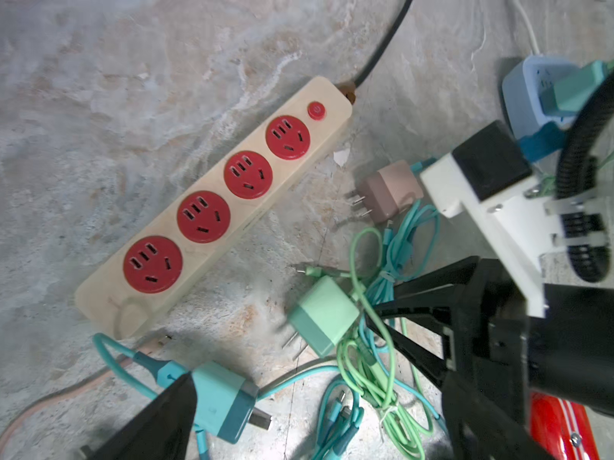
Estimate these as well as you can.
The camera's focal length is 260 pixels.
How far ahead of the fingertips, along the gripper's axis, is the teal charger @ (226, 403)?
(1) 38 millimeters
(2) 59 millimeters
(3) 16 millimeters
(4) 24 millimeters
1
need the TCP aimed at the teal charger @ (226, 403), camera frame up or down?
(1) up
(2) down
2
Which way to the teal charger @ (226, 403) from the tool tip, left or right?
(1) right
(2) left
2
